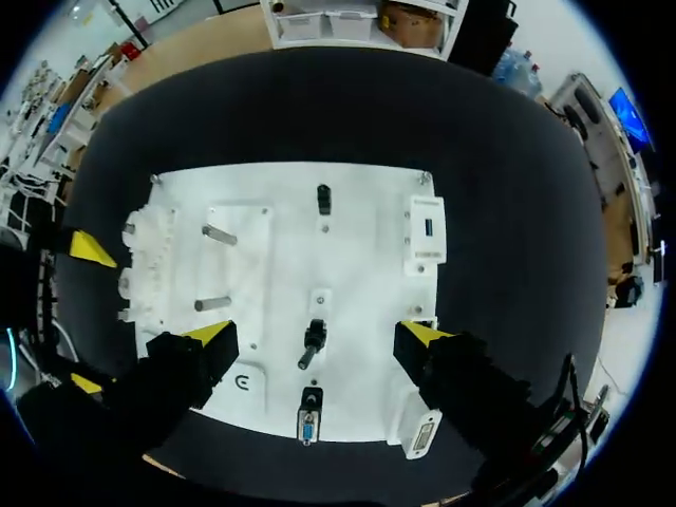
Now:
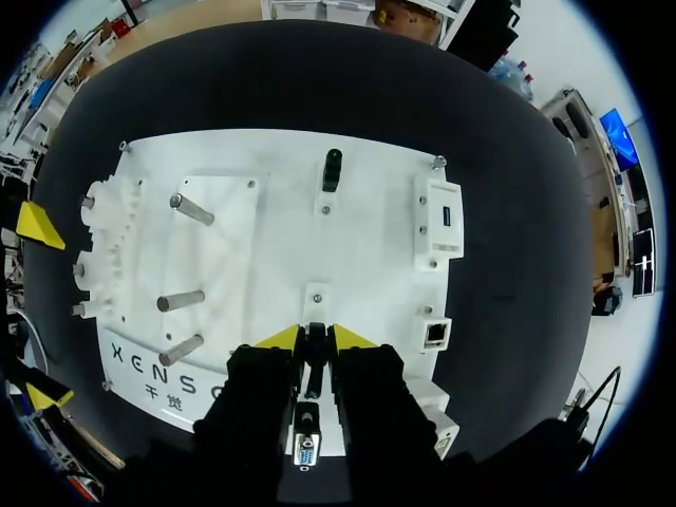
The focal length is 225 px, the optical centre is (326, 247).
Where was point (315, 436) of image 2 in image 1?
[315, 413]
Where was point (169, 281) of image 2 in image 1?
[201, 290]
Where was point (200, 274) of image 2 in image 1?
[227, 284]
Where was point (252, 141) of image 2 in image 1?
[264, 173]
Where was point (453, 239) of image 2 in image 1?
[436, 247]
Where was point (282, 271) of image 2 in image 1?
[292, 280]
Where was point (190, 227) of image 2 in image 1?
[218, 247]
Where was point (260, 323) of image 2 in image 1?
[277, 322]
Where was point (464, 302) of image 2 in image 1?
[456, 302]
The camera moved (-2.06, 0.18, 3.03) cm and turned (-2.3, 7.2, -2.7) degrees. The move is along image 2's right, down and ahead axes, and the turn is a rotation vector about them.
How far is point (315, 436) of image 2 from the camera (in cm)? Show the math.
Same point in image 1: (315, 413)
Lens distortion: too large to triangulate
Estimated depth: about 8.7 cm
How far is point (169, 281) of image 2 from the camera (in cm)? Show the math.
Same point in image 1: (201, 290)
Lens distortion: too large to triangulate
Estimated depth: about 12.4 cm
